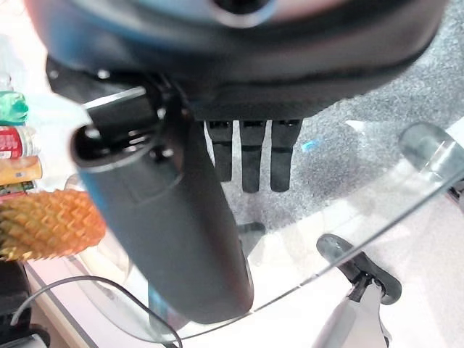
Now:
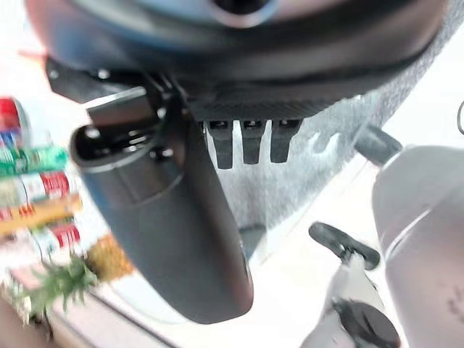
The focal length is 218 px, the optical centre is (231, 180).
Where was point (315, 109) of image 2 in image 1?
on the gripper
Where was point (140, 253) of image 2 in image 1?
on the gripper
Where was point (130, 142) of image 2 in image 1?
on the gripper
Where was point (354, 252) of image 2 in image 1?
[372, 280]
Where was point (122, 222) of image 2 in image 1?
on the gripper
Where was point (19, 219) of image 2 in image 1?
out of view
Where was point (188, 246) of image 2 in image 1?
on the gripper
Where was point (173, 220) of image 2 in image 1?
on the gripper
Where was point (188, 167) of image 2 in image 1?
on the gripper
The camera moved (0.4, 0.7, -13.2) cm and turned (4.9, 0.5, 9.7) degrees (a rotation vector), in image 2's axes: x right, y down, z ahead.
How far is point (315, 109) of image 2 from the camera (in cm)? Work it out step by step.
Match in image 1: it moves with the camera, so can't triangulate
Depth ≈ 6.8 cm
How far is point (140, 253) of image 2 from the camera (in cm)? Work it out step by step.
Match in image 1: it moves with the camera, so can't triangulate
Depth ≈ 6.7 cm
